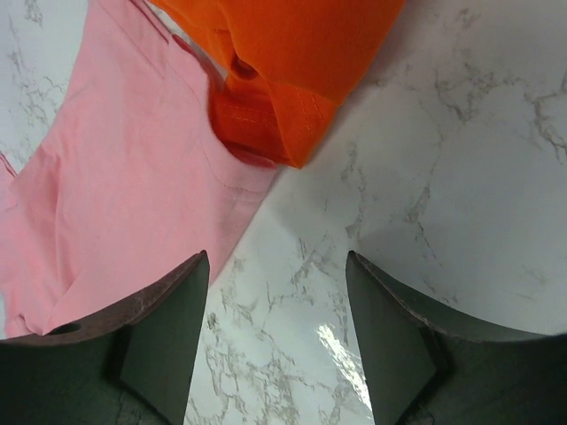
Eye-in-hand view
Panning which way, right or left, would carry the pink shirt at (130, 186) out of view before it ever reaches the centre?
right
When adding a border on one side to centre the pink shirt at (130, 186), which side gets the border, right or left?
left
